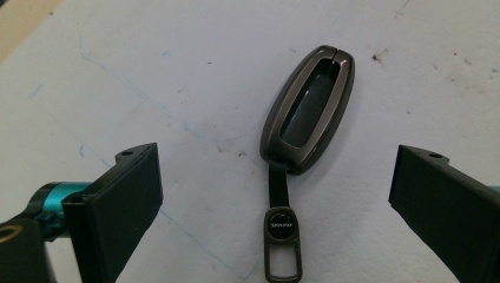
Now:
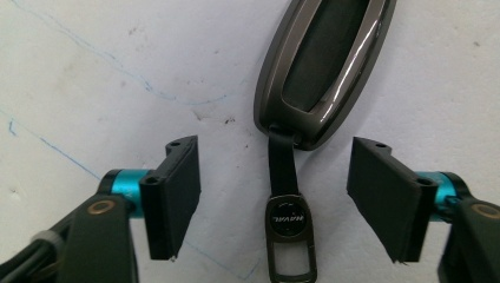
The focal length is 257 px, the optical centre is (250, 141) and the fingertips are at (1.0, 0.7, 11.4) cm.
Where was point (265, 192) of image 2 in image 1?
[265, 208]
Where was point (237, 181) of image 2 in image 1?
[244, 198]
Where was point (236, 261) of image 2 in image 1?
[239, 262]
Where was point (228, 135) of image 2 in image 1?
[240, 164]
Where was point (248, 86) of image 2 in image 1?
[256, 131]
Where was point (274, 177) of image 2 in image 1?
[272, 194]
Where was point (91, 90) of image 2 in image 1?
[145, 127]
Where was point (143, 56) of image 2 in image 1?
[185, 107]
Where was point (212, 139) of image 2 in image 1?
[228, 167]
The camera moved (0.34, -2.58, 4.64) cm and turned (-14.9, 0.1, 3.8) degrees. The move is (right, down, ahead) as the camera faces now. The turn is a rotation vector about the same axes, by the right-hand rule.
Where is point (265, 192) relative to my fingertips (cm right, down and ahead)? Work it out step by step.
Match in image 1: (265, 208)
Lens distortion: small
Without the rotation = (265, 208) rotated by (14.9, -0.1, -3.8) degrees = (266, 139)
Disparity in y = 139 − 192 = -53 px
Pixels from centre = 139 − 141 = -2 px
Depth = (focal length × move down − pixels from centre × move ahead) ÷ disparity = (257 × (-2.58) − (-2) × 4.64) ÷ (-53) = (-663.06 − (-9.28)) ÷ (-53) = -653.78 ÷ (-53) = 12.3 cm
Right of the camera = (x − centre x) × depth ÷ focal length = (265 − 250) × 12.3 ÷ 257 = 0.7 cm
Down from the camera = (y − centre y) × depth ÷ focal length = (192 − 141) × 12.3 ÷ 257 = 2.4 cm
Offset = (right, down, depth) − fingertips = (0.7, 2.4, 12.3) − (1.0, 0.7, 11.4) = (-0.3, 1.7, 0.9) cm
Would the fingertips close on that exact spot? no
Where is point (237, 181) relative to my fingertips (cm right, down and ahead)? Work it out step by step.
Match in image 1: (244, 198)
Lens distortion: small
Without the rotation = (244, 198) rotated by (14.9, -0.1, -3.8) degrees = (245, 131)
Disparity in y = 131 − 181 = -50 px
Pixels from centre = 131 − 141 = -10 px
Depth = (focal length × move down − pixels from centre × move ahead) ÷ disparity = (257 × (-2.58) − (-10) × 4.64) ÷ (-50) = (-663.06 − (-46.4)) ÷ (-50) = -616.66 ÷ (-50) = 12.3 cm
Right of the camera = (x − centre x) × depth ÷ focal length = (237 − 250) × 12.3 ÷ 257 = -0.6 cm
Down from the camera = (y − centre y) × depth ÷ focal length = (181 − 141) × 12.3 ÷ 257 = 1.9 cm
Offset = (right, down, depth) − fingertips = (-0.6, 1.9, 12.3) − (1.0, 0.7, 11.4) = (-1.6, 1.2, 0.9) cm
Would the fingertips close on that exact spot? maybe
